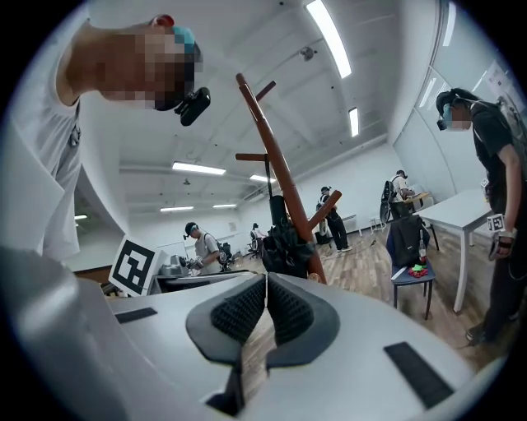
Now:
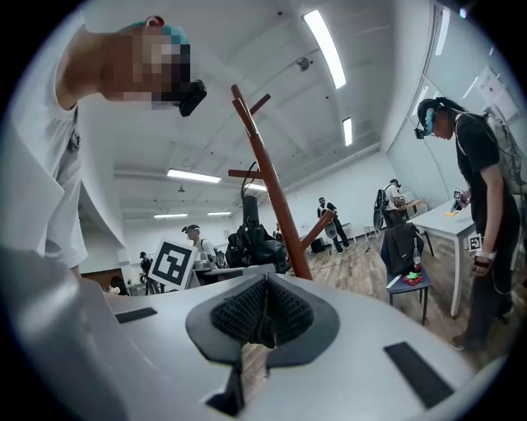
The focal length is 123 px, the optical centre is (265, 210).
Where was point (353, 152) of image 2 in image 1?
[360, 143]
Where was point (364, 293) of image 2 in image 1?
[367, 287]
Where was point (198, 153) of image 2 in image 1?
[203, 145]
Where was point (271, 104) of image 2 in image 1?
[274, 95]
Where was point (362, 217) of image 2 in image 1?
[368, 209]
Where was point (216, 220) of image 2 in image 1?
[221, 213]
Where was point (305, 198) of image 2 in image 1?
[310, 189]
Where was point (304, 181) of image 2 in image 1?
[309, 172]
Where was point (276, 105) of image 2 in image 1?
[279, 95]
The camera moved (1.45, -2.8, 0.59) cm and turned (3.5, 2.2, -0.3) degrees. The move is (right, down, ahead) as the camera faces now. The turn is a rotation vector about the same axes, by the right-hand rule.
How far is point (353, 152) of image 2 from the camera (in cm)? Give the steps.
Match in image 1: (360, 143)
Lens distortion: too large to triangulate
Depth by eye ≈ 374.6 cm
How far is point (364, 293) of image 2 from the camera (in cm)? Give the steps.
Match in image 1: (367, 287)
Lens distortion: too large to triangulate
Depth by eye ≈ 133.3 cm
